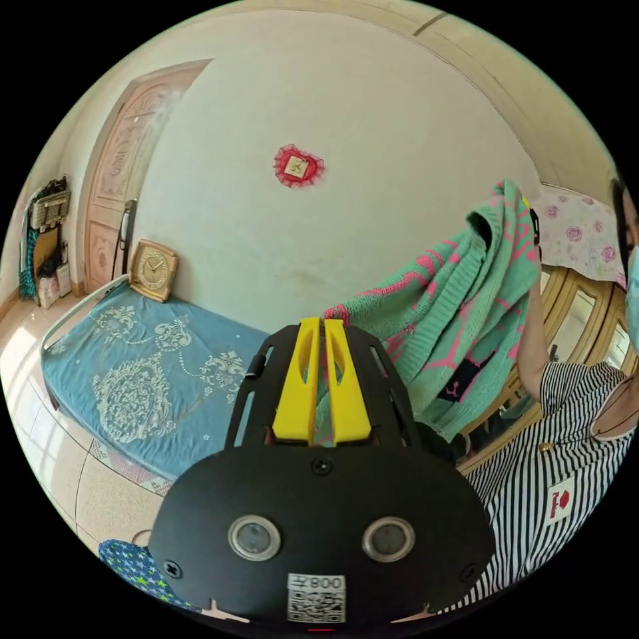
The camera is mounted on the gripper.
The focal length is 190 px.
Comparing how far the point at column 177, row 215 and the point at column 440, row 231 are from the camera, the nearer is the point at column 177, row 215.
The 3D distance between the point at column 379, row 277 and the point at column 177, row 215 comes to 148.3 centimetres.
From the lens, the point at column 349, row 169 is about 90.0 centimetres away.
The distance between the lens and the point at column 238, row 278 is 117.5 centimetres.
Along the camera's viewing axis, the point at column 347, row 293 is 135.8 centimetres out.
